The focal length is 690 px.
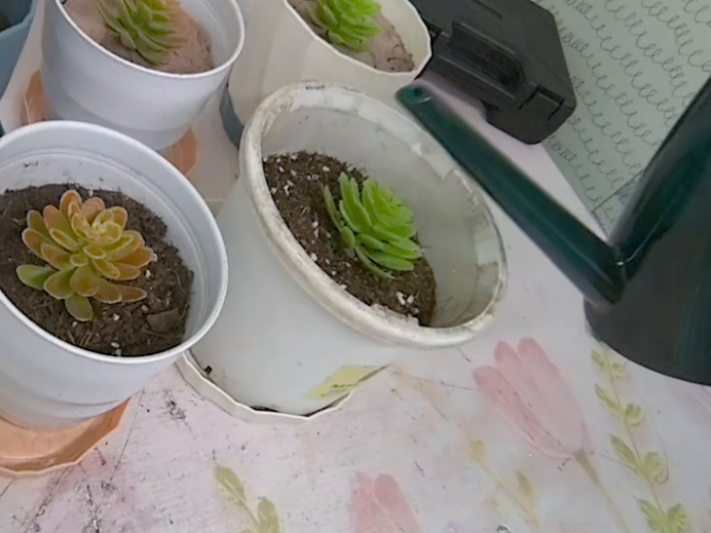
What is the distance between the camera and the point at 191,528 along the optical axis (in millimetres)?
381

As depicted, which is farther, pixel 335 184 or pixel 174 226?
pixel 335 184

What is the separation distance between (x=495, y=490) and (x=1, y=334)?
0.38 metres

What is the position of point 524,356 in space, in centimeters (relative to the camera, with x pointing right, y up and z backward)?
(13.2, -7.2, -64.6)

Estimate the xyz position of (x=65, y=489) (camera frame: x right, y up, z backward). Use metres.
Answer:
(-0.157, -0.114, -0.348)

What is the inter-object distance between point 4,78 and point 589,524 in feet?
1.67

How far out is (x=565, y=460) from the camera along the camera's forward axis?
60.3 centimetres

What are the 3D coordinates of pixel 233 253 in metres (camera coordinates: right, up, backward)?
(-0.068, 0.007, -0.369)

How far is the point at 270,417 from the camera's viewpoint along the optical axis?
0.44 metres

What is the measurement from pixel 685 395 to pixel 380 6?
1.488 ft

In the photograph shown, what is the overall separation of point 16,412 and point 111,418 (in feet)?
0.21

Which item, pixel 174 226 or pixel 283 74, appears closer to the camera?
pixel 174 226

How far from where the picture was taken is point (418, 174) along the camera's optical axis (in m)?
0.47

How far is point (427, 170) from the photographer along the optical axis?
0.47 m

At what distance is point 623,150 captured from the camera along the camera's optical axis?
2.982 feet

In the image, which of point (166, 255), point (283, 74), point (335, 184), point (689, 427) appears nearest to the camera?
point (166, 255)

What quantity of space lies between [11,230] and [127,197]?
69mm

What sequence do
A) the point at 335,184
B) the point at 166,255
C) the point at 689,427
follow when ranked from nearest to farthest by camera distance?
1. the point at 166,255
2. the point at 335,184
3. the point at 689,427

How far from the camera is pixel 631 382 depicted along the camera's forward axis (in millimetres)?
716

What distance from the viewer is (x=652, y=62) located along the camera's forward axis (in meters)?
0.88

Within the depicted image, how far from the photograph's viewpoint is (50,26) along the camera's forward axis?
0.38m

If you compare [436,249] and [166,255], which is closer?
[166,255]

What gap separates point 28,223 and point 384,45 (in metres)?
0.36
